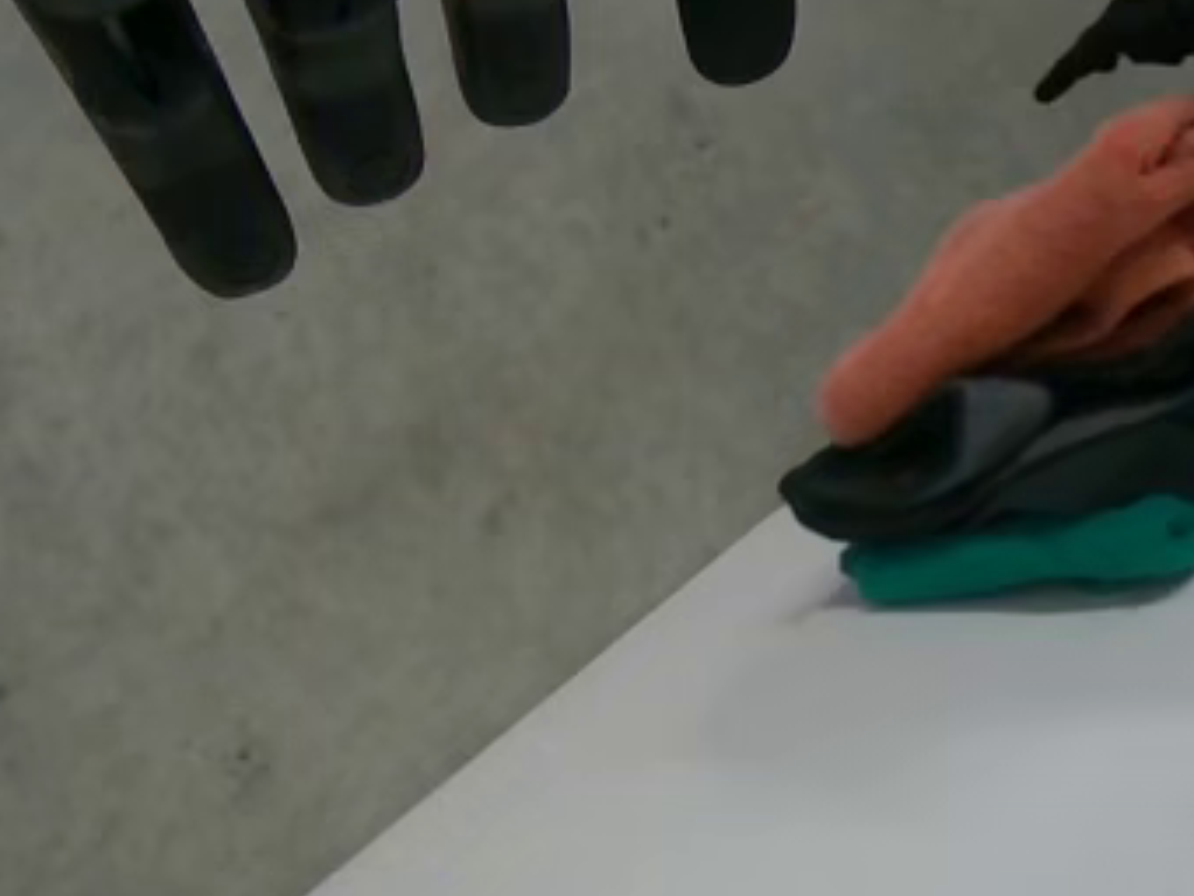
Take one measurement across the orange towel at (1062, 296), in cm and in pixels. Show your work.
Actual span ≈ 7.7 cm
Opposite edges: (1013, 195), (1093, 358)
Apparent span = √((1093 - 1013)² + (358 - 195)²) = 182 px
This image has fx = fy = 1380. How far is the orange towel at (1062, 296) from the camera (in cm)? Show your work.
Depth = focal length × actual span / apparent span = 1380 × 7.7 / 182 = 58.4 cm
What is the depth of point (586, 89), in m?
0.888
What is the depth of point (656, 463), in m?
0.904
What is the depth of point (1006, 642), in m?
0.584
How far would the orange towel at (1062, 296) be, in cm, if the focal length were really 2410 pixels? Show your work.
Depth = focal length × actual span / apparent span = 2410 × 7.7 / 182 = 102.0 cm
